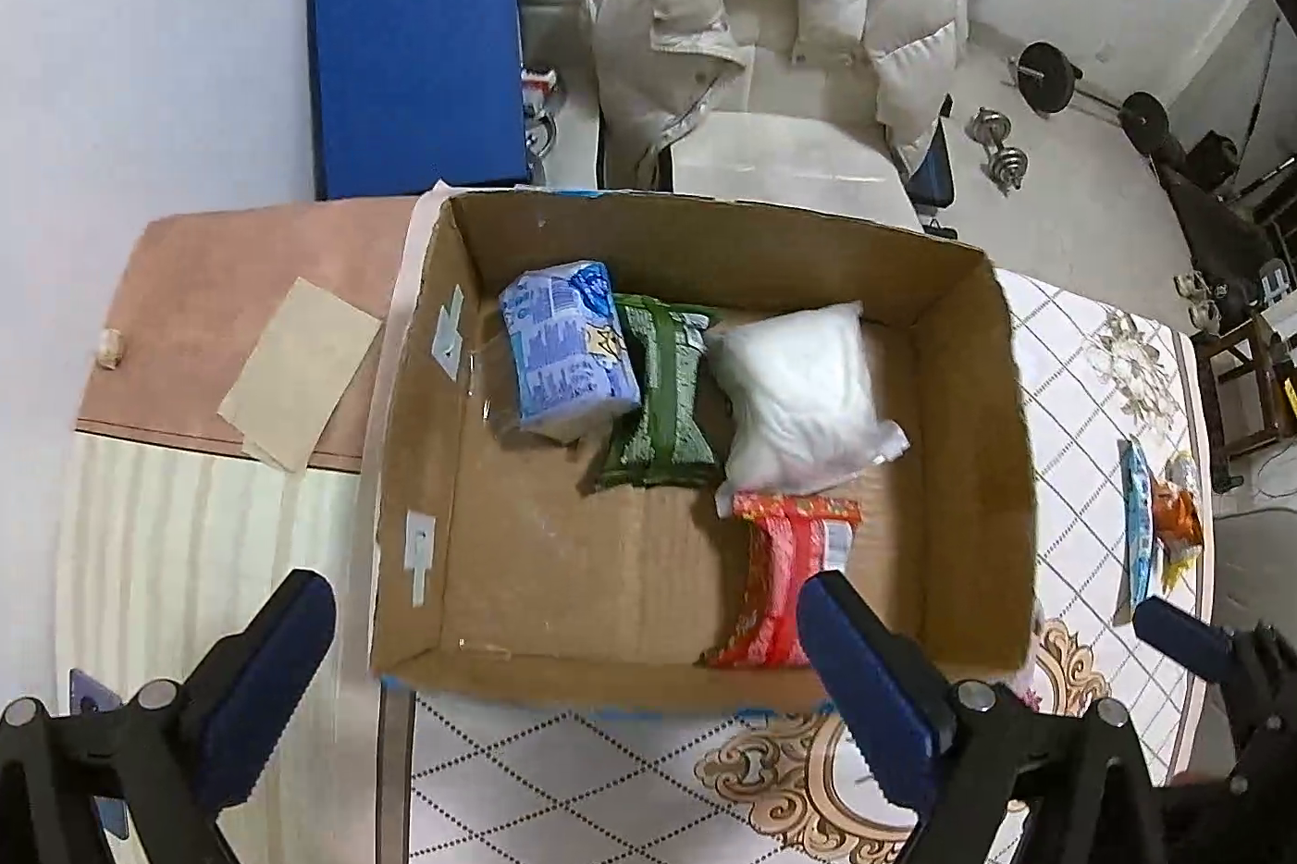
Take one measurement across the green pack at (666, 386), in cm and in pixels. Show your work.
Real size ~ 11.0 cm
Opposite edges: (657, 487), (675, 304)
Apparent size = sqrt((675 - 657)**2 + (487 - 304)**2) = 184 px
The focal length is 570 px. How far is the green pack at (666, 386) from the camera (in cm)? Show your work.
Depth = focal length * real size / apparent size = 570 * 11.0 / 184 = 34.1 cm
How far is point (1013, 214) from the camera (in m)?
1.218
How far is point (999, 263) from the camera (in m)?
1.167
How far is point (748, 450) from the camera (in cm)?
30.7
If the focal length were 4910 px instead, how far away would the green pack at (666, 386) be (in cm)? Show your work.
Depth = focal length * real size / apparent size = 4910 * 11.0 / 184 = 293.5 cm
